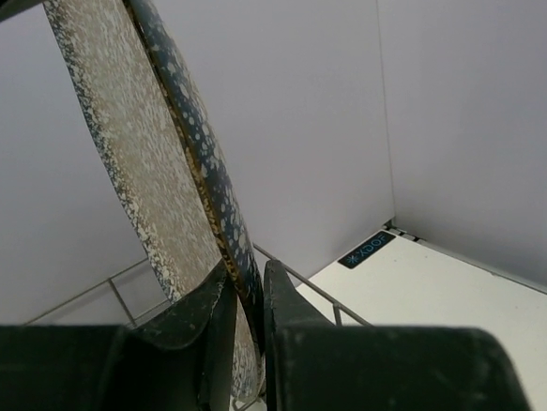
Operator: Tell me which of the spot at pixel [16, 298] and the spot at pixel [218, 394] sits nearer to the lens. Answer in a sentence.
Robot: For the spot at pixel [16, 298] versus the spot at pixel [218, 394], closer to the camera is the spot at pixel [218, 394].
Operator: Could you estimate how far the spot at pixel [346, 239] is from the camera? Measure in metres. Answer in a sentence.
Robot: From where the picture was taken, the spot at pixel [346, 239] is about 0.64 meters away.
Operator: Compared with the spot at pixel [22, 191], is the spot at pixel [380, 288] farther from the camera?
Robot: Yes.
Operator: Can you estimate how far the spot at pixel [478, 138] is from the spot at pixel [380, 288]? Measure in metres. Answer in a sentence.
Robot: The spot at pixel [478, 138] lies at a distance from the spot at pixel [380, 288] of about 0.24 meters.
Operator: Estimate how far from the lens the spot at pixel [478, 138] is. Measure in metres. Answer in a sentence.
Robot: The spot at pixel [478, 138] sits 0.50 meters from the camera.
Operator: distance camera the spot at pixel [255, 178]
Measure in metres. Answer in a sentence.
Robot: The depth at the spot at pixel [255, 178] is 0.50 meters.
